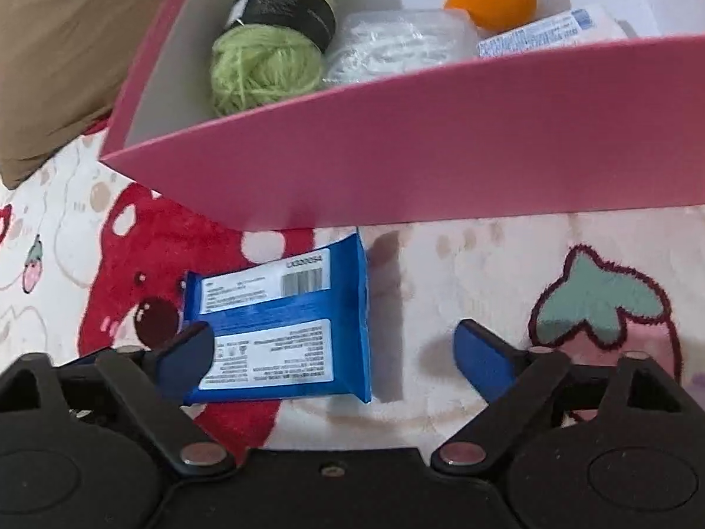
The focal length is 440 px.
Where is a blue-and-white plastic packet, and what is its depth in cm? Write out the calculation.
Position in the image: (290, 321)
Opposite edges: (274, 261), (279, 399)
Size in the image = sqrt((279 - 274)^2 + (399 - 261)^2) = 138 px
Real size: about 7.1 cm
Distance from the camera = focal length * real size / size in the image = 440 * 7.1 / 138 = 22.6 cm
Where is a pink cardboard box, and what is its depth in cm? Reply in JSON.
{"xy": [650, 119], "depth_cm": 10.3}
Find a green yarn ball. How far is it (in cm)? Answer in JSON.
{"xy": [260, 63], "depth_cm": 23.7}
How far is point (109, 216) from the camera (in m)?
0.38
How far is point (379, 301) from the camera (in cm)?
21.4
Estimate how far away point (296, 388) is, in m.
0.20
